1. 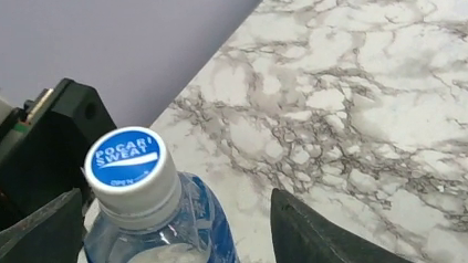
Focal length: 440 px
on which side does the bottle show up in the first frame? left
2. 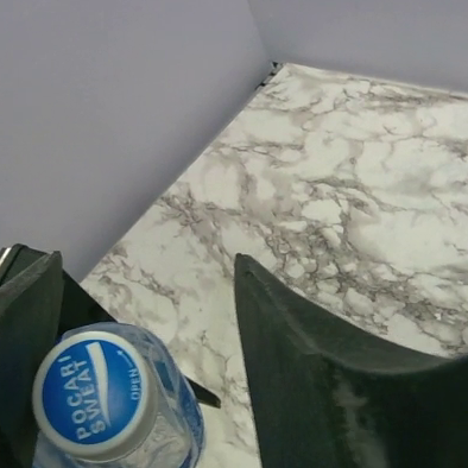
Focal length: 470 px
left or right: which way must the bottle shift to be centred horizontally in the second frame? right
